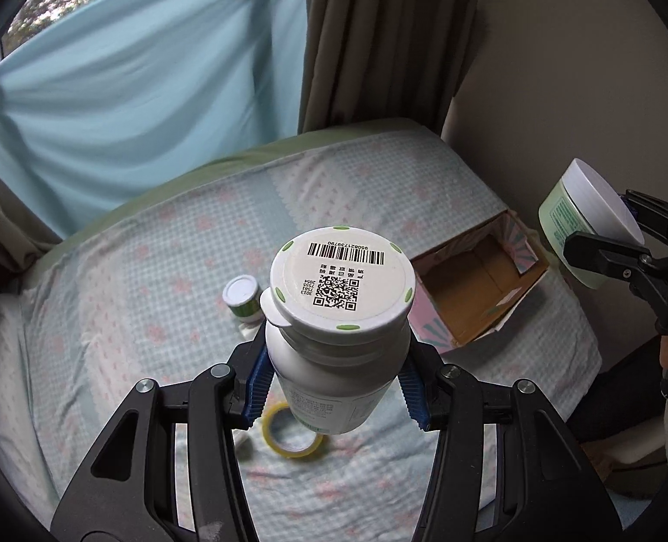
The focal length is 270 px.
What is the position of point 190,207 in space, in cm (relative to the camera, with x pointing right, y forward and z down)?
(-35.4, 57.5, -15.1)

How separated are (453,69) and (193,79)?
86.1cm

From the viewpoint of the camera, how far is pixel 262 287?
50.6cm

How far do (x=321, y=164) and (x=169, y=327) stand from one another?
53.8 cm

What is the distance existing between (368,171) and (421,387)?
667mm

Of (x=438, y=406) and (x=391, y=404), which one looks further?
(x=391, y=404)

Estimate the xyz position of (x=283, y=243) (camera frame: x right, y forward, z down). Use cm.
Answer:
(-10.6, 55.5, -5.8)

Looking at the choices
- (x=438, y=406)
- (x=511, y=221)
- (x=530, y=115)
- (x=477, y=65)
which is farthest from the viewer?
(x=477, y=65)

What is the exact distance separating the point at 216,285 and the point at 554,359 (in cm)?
77.4

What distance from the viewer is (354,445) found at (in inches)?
15.05

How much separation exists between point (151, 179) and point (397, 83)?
0.953 metres

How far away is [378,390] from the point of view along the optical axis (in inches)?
3.26

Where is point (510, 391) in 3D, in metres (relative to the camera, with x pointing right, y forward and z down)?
(0.057, 0.066, 0.040)

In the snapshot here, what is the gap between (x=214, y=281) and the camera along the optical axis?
0.503m

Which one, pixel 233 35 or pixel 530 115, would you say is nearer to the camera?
pixel 233 35

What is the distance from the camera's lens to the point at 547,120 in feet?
1.687

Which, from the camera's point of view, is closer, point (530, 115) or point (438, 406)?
point (438, 406)

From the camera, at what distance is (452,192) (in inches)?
25.95

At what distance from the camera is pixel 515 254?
0.536 m

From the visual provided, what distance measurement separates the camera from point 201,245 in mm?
537

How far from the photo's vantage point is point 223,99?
69.2 cm

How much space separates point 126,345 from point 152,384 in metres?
0.530

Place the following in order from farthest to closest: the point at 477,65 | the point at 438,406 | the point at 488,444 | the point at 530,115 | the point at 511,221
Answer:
1. the point at 477,65
2. the point at 530,115
3. the point at 511,221
4. the point at 488,444
5. the point at 438,406
